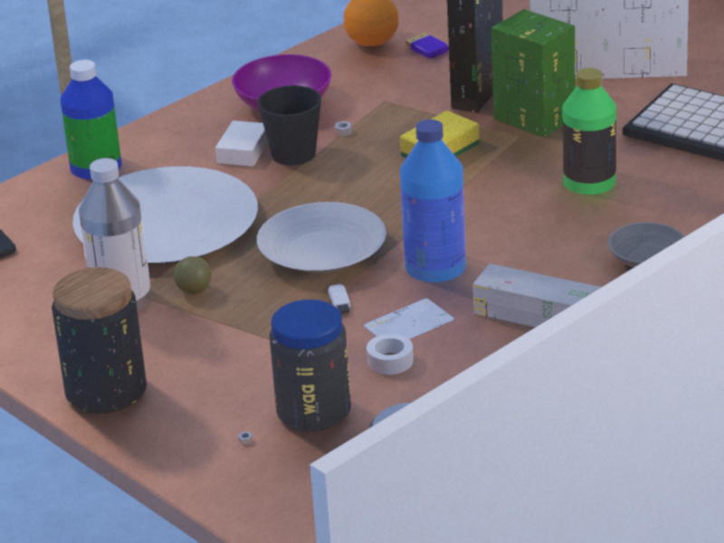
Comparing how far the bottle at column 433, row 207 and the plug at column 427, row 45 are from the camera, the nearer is the bottle.
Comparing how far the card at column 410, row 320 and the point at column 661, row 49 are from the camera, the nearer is the card at column 410, row 320.
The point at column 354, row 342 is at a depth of 2.50 metres.
